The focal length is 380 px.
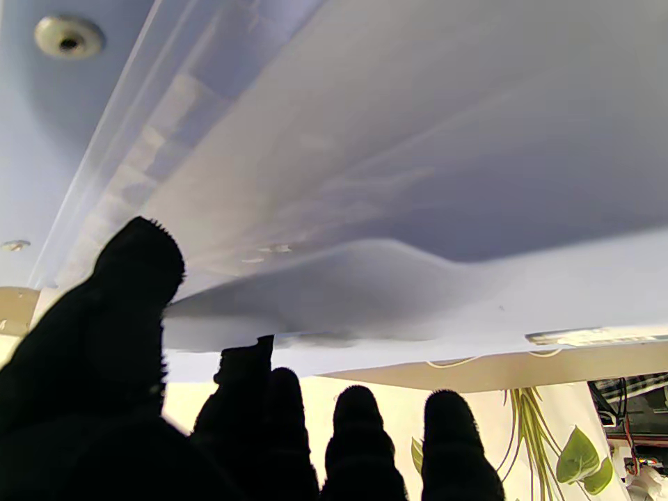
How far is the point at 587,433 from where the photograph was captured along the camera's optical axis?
651 mm

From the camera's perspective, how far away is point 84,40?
0.083m

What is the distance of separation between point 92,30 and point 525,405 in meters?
0.715

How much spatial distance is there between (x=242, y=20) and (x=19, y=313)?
1.313 feet

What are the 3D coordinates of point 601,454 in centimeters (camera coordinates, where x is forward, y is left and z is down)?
(64.4, -41.8, 32.2)

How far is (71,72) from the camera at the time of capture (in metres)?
0.091

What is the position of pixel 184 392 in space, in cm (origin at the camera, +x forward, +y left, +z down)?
(46.7, 19.4, 18.4)

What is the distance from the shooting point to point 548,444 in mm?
615

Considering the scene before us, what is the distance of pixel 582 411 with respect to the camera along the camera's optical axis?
2.183ft

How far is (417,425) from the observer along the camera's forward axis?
56.7 centimetres

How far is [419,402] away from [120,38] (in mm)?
606

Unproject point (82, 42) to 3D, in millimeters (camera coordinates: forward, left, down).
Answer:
(84, 60, -50)

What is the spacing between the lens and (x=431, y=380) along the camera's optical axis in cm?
54.5

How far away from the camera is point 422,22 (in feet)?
0.274

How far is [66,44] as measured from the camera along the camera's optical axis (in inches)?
3.35
